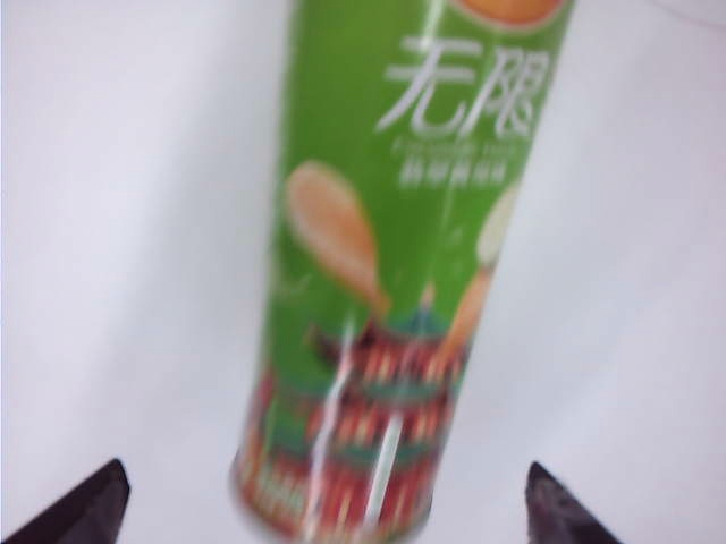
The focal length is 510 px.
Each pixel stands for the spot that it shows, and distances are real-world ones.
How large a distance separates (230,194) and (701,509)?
0.730 feet

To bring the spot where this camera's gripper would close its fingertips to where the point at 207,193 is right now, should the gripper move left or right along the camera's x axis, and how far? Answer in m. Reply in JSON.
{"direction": "left", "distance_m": 0.050}

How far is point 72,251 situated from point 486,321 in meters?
0.158

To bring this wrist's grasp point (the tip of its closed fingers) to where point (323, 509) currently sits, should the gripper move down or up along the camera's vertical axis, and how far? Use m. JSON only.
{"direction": "down", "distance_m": 0.026}

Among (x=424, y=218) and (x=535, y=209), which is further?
(x=535, y=209)

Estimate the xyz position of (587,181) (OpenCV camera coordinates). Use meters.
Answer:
(0.071, -0.030, 0.171)

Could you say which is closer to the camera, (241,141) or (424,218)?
(424,218)

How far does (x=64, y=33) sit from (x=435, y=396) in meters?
0.166

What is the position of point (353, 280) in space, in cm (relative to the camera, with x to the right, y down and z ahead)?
(-0.4, 0.2, 11.6)

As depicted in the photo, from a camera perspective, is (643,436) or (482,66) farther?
(643,436)

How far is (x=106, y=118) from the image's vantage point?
17.8 centimetres

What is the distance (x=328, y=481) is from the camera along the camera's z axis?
0.137 meters

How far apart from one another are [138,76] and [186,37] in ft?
0.070

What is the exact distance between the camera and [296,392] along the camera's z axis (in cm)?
13.0

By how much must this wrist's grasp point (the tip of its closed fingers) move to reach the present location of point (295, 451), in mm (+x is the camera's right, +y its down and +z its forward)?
(-11, 9, 41)

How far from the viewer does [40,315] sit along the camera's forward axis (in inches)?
8.14

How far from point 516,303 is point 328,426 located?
0.089m

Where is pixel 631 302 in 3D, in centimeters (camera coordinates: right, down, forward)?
(9.1, 1.0, 18.3)

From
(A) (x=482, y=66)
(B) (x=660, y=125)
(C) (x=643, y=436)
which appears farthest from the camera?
(C) (x=643, y=436)

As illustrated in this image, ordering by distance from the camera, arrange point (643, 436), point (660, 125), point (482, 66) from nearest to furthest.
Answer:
point (482, 66) < point (660, 125) < point (643, 436)

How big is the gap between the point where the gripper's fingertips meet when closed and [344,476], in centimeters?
4.4

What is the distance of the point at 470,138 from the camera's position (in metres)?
0.107

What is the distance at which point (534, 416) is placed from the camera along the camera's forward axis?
20.1 centimetres

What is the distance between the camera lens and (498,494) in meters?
0.215

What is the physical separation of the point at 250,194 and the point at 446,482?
0.461 feet

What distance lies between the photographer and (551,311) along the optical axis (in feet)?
0.612

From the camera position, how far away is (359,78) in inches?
4.01
